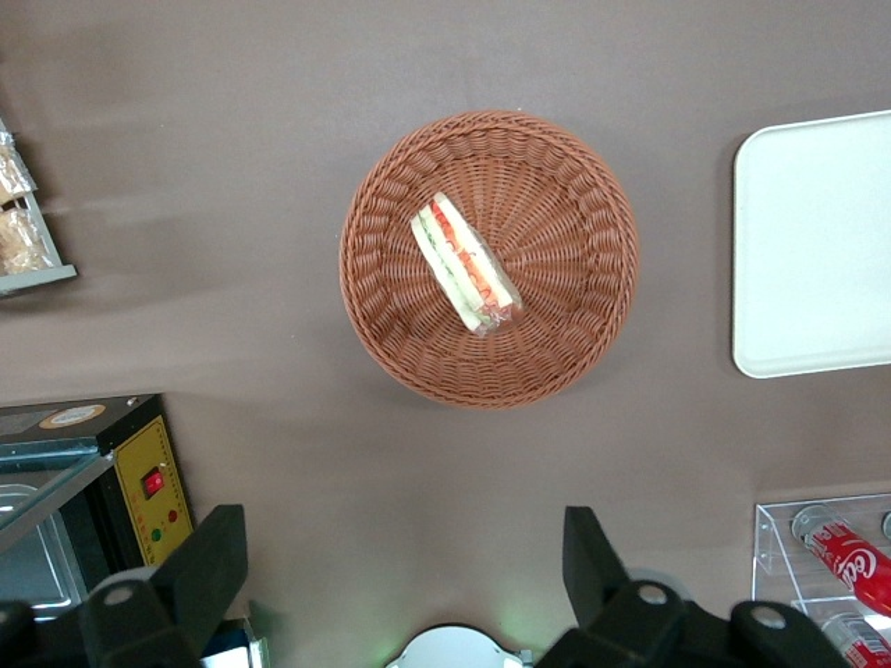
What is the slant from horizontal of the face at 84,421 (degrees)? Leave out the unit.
89
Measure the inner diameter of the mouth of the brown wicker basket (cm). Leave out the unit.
27
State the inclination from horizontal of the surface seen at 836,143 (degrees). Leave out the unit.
0
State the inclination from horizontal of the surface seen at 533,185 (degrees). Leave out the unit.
4
